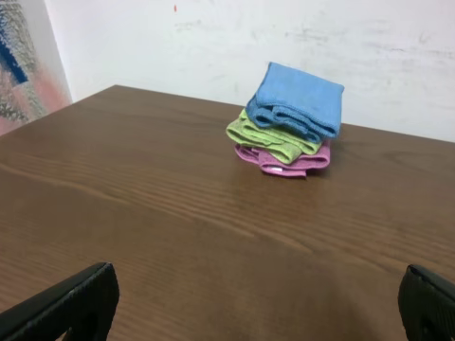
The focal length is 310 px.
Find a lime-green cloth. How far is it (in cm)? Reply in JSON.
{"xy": [284, 145], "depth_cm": 40.6}
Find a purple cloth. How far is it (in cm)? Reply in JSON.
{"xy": [255, 155], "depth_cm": 44.9}
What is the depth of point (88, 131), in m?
0.529
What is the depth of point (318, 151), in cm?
41.6
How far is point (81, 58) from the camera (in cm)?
77.1
